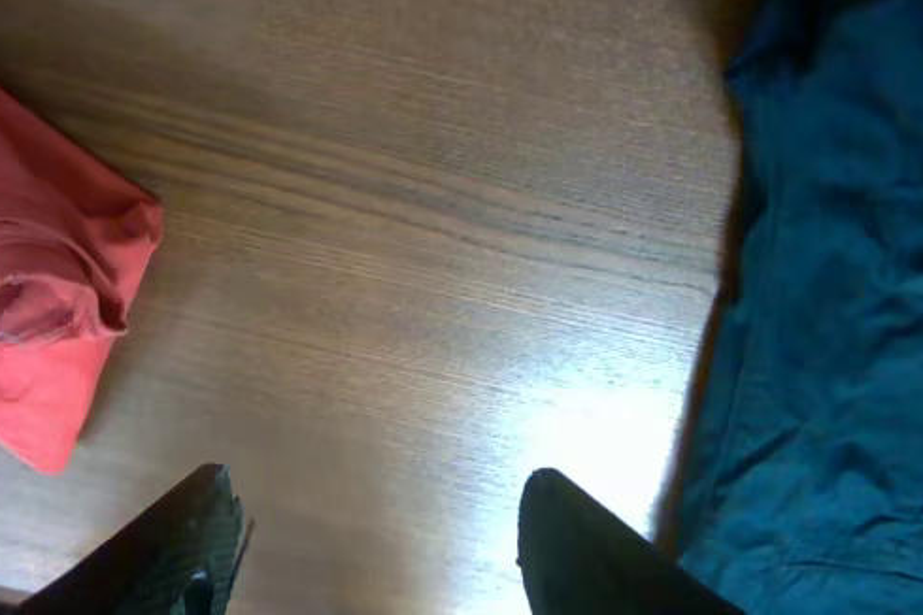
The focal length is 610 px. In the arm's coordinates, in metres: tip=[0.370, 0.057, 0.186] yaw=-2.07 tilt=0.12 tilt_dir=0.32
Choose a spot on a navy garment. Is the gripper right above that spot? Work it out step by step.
Navy garment: pixel (831, 517)
Where the gripper would land: (415, 203)
Error right in the image ≈ 0.204 m
Error up in the image ≈ -0.143 m
Image right, in the arm's axes = (cos(yaw), sin(yaw)) = (cos(-2.07), sin(-2.07)) = (-0.479, -0.878)
Image up, in the arm's axes = (-sin(yaw), cos(yaw)) = (0.878, -0.479)
Move = error right · image right + error up · image up = 0.204 · (-0.479, -0.878) + (-0.143) · (0.878, -0.479) = (-0.223, -0.111) m
Goal = tip + move = (0.370, 0.057) + (-0.223, -0.111) = (0.147, -0.054) m
Length of the move = √((-0.223)² + (-0.111)²) = 0.249 m
Lined up (within 0.02 m)? 0.249 ≥ 0.02, so no
